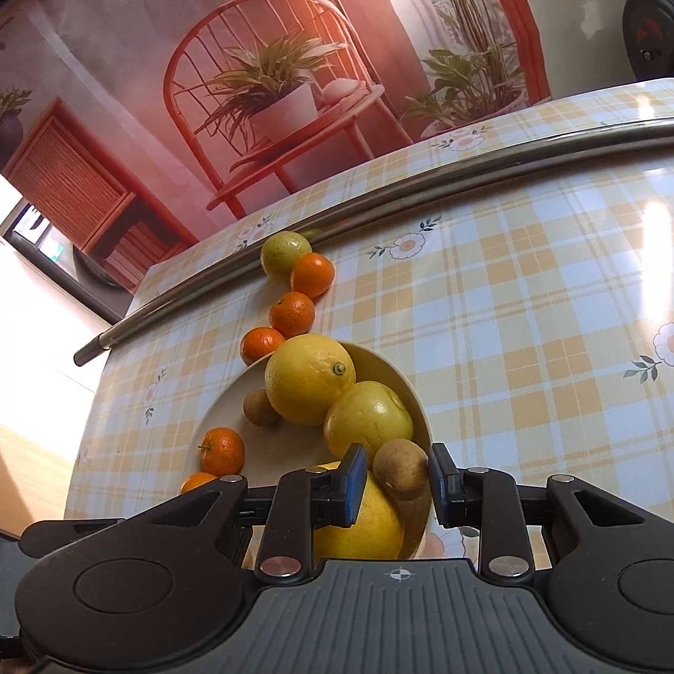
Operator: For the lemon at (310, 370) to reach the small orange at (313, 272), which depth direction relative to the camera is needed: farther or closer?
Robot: farther
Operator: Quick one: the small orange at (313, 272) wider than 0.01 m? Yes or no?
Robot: yes
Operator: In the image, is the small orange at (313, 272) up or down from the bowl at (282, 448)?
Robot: up
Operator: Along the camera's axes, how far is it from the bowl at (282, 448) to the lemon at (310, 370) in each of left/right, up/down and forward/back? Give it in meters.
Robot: right: 0.031 m, then up: 0.053 m, then back: 0.045 m
